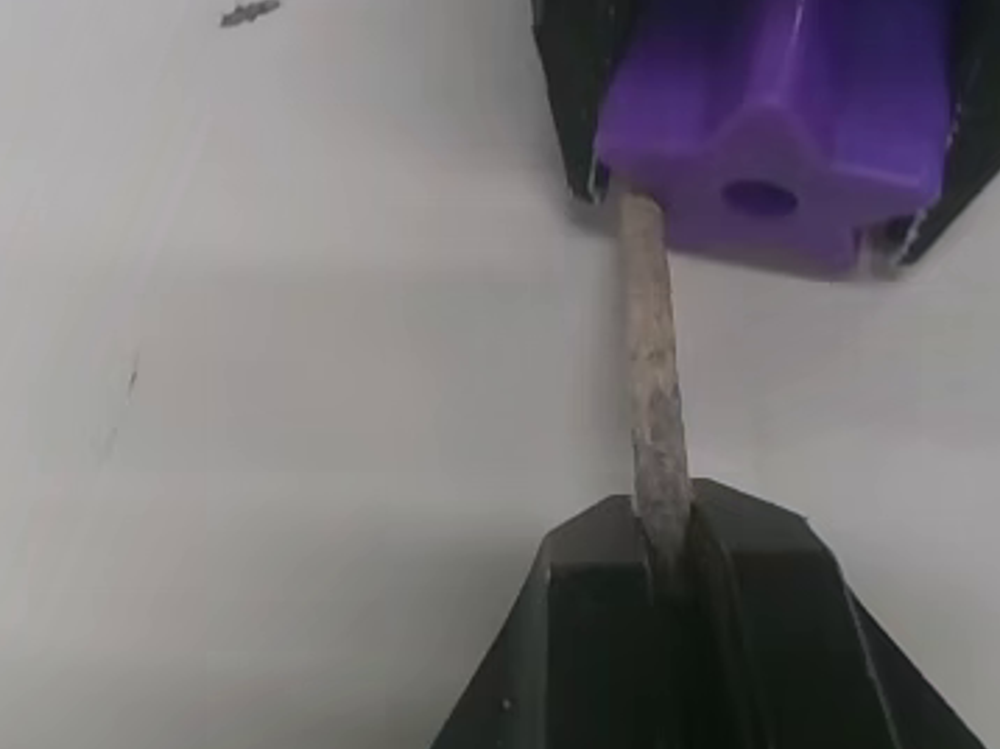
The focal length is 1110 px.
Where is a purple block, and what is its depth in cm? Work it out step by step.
Position in the image: (777, 93)
Endpoints: (639, 25), (946, 71)
Size in pixels = √((946 − 639)² + (71 − 25)²) = 310 px
True size ≈ 2.8 cm
Distance = focal length × true size ÷ size in pixels = 1110 × 2.8 ÷ 310 = 10.0 cm
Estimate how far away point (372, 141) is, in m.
0.126
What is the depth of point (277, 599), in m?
0.110
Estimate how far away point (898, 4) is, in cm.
10.0
